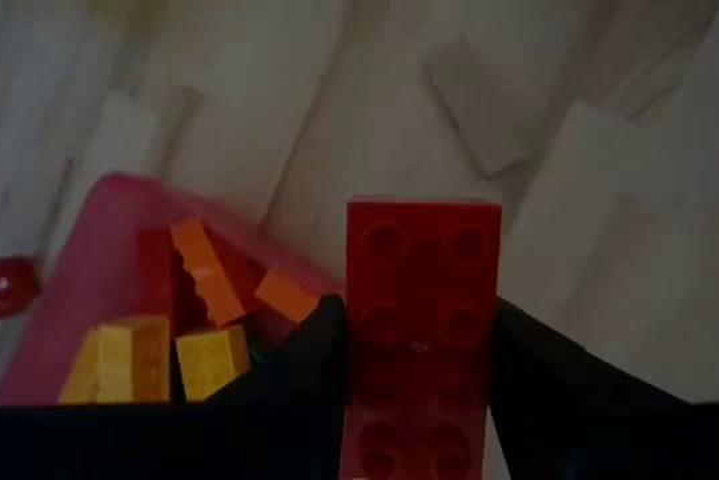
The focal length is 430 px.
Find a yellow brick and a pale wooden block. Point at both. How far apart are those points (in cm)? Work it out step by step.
Yellow brick: pixel (83, 380), depth ≈ 25.7 cm
Pale wooden block: pixel (456, 71), depth ≈ 24.9 cm
Difference across the image ≈ 28.8 cm
Depth difference = 25.7 - 24.9 = 0.8 cm
Distance = sqrt(difference across the image^2 + depth difference^2) = sqrt(28.8^2 + 0.8^2) = 28.8 cm
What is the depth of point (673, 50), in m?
0.231
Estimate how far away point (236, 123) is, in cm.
27.1
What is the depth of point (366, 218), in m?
0.088
